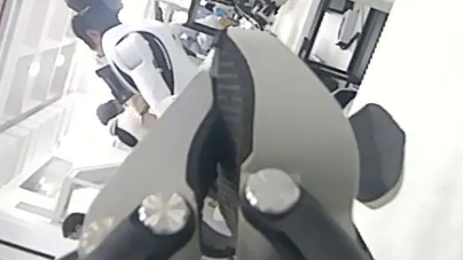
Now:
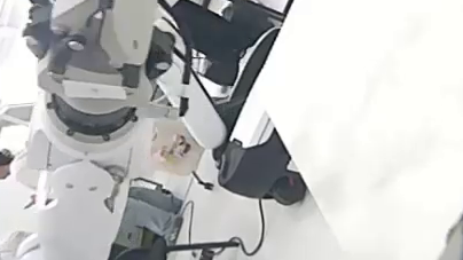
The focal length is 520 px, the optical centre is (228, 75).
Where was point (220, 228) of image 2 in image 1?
out of view
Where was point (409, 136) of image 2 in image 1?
out of view
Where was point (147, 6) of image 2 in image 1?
moved
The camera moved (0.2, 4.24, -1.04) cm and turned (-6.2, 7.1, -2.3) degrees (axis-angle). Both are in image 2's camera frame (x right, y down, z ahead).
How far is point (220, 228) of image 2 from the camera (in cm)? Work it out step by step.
In image 1: out of view, so can't triangulate
Depth by eye ≈ 335.9 cm
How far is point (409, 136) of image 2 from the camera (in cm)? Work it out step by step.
In image 1: out of view, so can't triangulate
Depth by eye ≈ 35.5 cm
